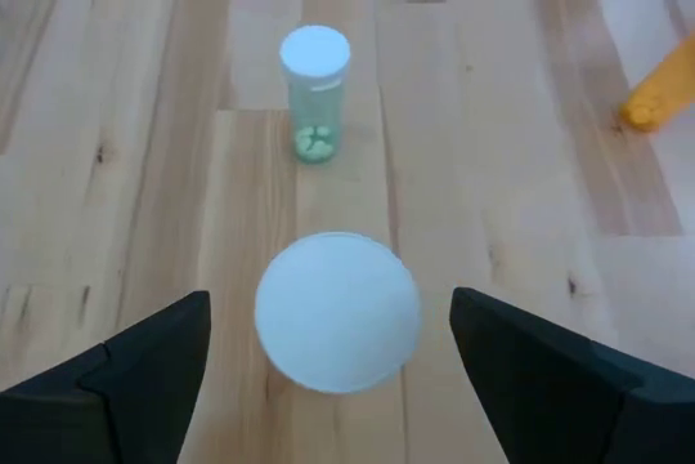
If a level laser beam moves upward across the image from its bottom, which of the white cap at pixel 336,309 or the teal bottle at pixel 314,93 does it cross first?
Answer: the white cap
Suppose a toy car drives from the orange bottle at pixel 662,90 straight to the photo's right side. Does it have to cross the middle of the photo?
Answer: no
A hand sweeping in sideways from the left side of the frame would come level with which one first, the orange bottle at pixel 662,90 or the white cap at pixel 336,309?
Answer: the white cap
